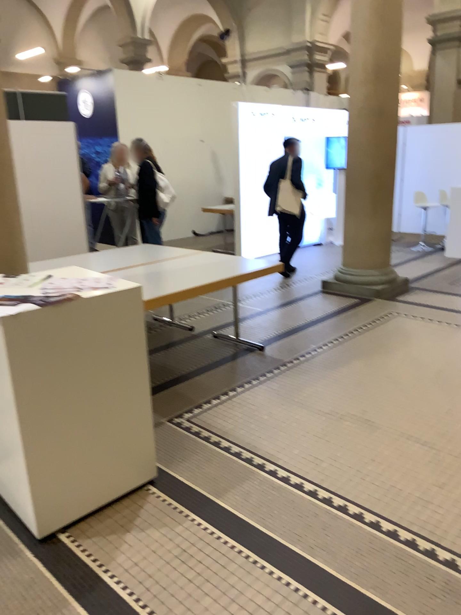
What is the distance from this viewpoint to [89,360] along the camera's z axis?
2.12 m

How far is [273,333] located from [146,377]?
226 centimetres

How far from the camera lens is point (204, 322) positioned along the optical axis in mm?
4859

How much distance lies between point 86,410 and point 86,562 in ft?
1.92

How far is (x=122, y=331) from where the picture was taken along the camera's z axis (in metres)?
2.21

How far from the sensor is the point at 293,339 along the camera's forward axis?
4367 millimetres

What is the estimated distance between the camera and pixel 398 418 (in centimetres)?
301

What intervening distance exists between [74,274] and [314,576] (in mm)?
1709

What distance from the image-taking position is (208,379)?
3.66 m

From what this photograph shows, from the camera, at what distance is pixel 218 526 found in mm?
2182

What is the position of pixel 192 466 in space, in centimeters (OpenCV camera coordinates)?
(-20, 82, 260)

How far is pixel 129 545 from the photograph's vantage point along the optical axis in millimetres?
2088

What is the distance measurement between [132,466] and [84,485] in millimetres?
247

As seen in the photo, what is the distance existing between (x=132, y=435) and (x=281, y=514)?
0.76 meters

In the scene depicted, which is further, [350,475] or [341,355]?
[341,355]

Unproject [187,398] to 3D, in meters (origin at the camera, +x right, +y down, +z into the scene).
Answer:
(-0.29, 0.62, 3.39)

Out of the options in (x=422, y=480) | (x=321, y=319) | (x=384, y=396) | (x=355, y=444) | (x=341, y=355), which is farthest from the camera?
(x=321, y=319)

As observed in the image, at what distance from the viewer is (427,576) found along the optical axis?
1.88m

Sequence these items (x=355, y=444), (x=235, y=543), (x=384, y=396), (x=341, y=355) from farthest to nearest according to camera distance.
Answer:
(x=341, y=355) > (x=384, y=396) > (x=355, y=444) > (x=235, y=543)

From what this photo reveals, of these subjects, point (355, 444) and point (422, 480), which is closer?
point (422, 480)

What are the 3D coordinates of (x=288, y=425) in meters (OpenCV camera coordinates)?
(0.33, 0.70, 2.97)

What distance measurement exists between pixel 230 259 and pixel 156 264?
573 mm
